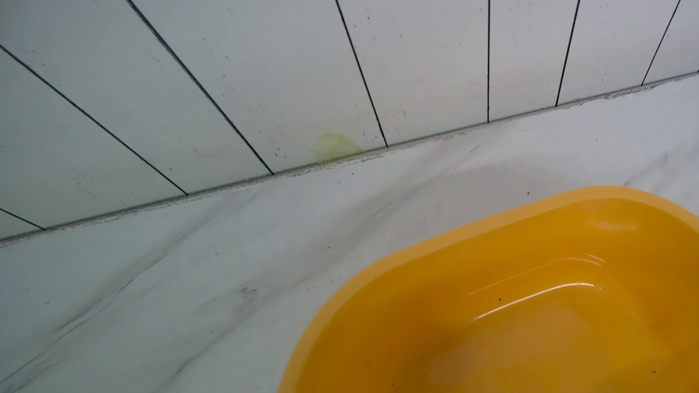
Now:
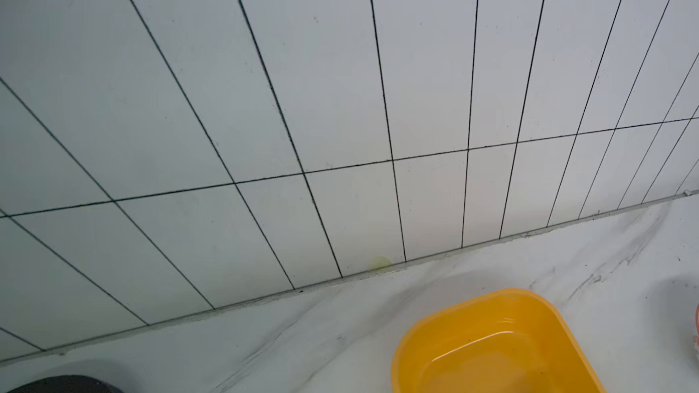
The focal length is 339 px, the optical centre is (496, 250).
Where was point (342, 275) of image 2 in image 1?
[271, 170]
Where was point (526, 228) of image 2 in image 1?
[605, 88]
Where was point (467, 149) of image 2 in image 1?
out of view
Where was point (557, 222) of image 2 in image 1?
[662, 76]
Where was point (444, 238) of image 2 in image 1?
[454, 103]
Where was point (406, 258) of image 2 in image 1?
[388, 141]
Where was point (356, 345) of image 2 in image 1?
[275, 305]
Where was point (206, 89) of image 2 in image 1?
out of view
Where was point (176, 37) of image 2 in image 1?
out of view
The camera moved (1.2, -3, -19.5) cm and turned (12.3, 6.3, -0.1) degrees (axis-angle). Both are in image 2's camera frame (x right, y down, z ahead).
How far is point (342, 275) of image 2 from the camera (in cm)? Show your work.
Match in image 1: (271, 170)
Lens distortion: small
Without the rotation = (271, 170) rotated by (-12.3, -6.3, 0.1) degrees = (221, 240)
Shift in x = 221 − 342 = -121 px
Pixels from centre = 221 − 496 = -275 px
Depth = (focal length × move right − pixels from centre × move ahead) / shift = (339 × 1.2 − (-275) × (-19.5)) / (-121) = (406.8 − 5362.5) / (-121) = -4955.7 / (-121) = 41.0 cm
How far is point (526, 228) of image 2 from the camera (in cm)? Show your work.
Match in image 1: (605, 88)
Lens distortion: small, but non-square pixels can throw off triangulation
Depth by eye ≈ 49.1 cm
